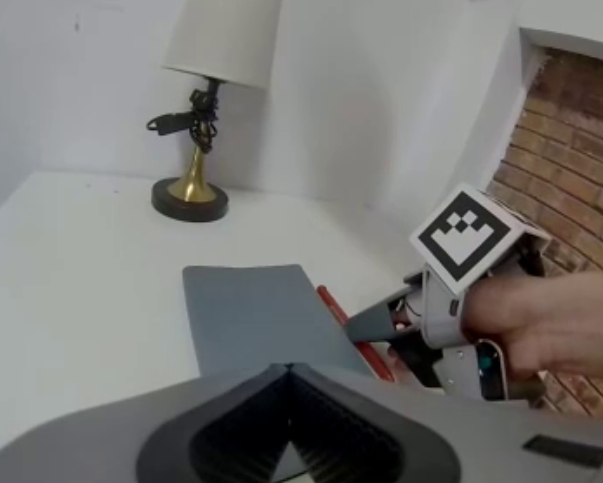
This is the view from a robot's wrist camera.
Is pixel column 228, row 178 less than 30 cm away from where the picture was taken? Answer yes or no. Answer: no
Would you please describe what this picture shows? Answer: A hand holds a gripper device with a black-and-white square marker beside a red pen and a flat grey notebook-like item on a white surface, with a lamp behind and a brick wall to the right.
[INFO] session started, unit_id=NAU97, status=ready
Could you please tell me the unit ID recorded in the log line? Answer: NAU97
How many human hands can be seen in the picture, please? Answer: There is one human hand visible.
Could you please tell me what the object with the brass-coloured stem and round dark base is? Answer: A table lamp
